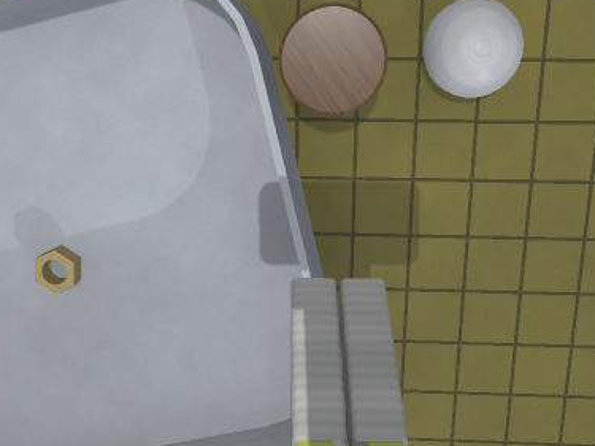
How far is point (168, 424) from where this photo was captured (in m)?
0.362

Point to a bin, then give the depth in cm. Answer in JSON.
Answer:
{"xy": [7, 176], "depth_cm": 33.4}

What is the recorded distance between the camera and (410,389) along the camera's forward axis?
0.354m

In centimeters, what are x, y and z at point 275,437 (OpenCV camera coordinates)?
(-1.1, 10.7, 34.5)

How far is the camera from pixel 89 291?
1.135 ft

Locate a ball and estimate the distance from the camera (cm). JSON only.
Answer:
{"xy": [473, 46], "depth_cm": 27.4}

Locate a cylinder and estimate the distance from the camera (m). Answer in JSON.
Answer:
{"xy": [332, 59], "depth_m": 0.243}

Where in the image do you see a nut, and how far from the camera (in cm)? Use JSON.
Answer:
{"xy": [49, 276], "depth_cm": 34.0}

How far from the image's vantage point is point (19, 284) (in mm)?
347

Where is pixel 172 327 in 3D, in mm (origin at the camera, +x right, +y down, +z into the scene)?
(-63, 53, 349)

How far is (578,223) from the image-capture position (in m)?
0.329

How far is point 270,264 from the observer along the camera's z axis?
13.31 inches

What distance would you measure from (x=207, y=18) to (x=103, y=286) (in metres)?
0.139

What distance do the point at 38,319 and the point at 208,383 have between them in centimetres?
9.2

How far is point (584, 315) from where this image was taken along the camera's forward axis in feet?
1.115

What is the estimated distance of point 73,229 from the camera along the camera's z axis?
339mm
